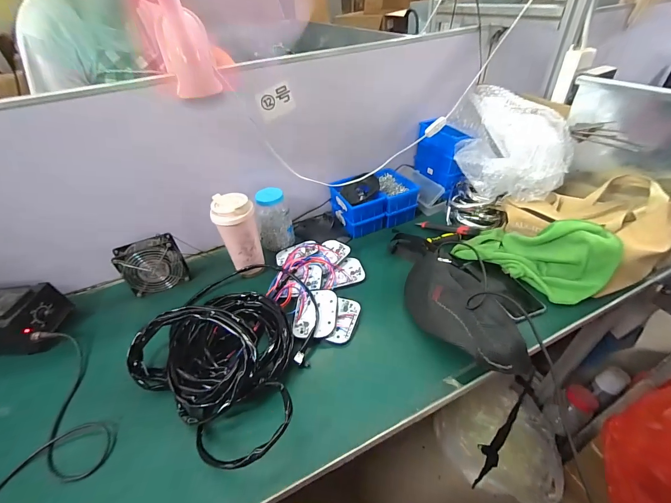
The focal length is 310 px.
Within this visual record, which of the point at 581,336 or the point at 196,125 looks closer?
the point at 196,125

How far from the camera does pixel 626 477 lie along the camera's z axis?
2.377 ft

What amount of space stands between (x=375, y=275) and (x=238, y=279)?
0.324m

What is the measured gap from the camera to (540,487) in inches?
36.20

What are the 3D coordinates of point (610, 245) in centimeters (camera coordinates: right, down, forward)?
(48.3, -1.0, 55.0)

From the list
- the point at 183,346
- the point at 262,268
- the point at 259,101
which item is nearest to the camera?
the point at 183,346

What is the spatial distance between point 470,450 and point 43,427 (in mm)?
1046

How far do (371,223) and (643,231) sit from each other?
0.531m

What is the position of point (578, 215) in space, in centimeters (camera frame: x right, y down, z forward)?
(52.0, -7.8, 66.9)

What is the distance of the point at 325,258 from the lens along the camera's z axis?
0.730 meters

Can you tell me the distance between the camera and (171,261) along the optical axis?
73.9 centimetres

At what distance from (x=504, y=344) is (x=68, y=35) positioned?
4.361 feet

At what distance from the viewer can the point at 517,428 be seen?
0.963 metres

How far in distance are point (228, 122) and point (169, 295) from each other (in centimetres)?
49.1

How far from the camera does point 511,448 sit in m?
0.957

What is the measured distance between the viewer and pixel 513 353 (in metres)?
0.497

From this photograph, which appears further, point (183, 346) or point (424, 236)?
point (424, 236)

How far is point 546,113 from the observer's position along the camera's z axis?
633 millimetres

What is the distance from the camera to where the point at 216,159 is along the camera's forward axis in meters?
0.904

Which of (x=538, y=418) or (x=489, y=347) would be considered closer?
(x=489, y=347)

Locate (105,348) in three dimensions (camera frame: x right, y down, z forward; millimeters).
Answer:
(-473, 201, 642)

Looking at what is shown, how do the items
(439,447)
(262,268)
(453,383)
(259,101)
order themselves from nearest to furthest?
1. (453,383)
2. (259,101)
3. (262,268)
4. (439,447)

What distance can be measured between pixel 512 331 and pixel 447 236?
32.5 centimetres
